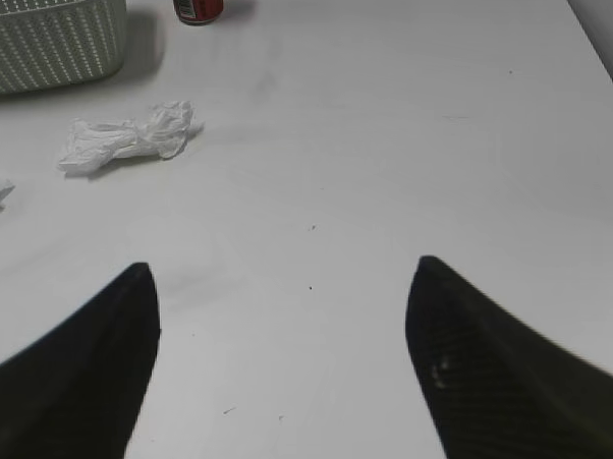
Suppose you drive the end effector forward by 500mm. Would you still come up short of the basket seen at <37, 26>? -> Nope.
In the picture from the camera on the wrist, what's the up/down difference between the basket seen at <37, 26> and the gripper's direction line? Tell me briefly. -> Estimate: 27mm up.
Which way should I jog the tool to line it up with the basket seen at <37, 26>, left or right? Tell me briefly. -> Left, that's it.
